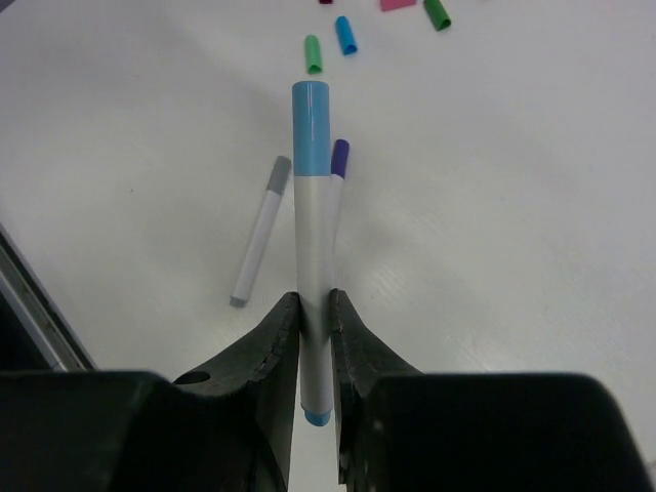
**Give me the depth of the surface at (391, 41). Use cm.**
34 cm

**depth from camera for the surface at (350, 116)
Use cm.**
33 cm

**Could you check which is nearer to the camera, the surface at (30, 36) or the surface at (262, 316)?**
the surface at (262, 316)

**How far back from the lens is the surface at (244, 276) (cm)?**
31 cm

